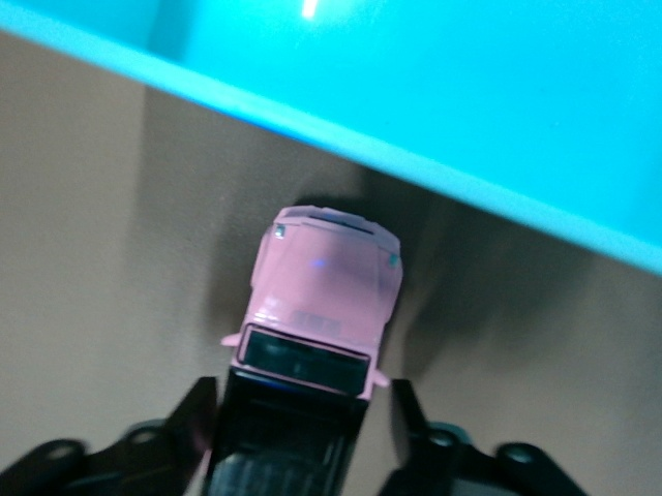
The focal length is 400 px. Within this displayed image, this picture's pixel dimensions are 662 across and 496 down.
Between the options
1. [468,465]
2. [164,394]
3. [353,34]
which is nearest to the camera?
[468,465]

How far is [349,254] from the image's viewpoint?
13.2cm

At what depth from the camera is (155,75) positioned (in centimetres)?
9.3

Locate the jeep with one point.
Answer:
(323,295)

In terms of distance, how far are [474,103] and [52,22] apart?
0.136m

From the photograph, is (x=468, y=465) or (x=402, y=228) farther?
(x=402, y=228)

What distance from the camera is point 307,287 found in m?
0.130

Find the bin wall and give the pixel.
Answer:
[464, 102]

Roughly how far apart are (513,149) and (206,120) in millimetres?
121

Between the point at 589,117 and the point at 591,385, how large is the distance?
0.111 metres

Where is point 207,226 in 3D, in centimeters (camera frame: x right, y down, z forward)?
(-5.1, -0.9, 16.2)

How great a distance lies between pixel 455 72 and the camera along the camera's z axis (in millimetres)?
153

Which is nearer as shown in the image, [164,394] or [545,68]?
[545,68]

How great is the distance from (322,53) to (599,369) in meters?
0.172

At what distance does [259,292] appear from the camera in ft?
0.428

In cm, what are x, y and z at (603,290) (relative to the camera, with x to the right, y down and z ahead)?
(11.1, 1.7, 16.2)

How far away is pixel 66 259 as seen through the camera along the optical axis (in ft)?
0.543

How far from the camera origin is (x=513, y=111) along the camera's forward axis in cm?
15.4

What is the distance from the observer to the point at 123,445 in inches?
4.26
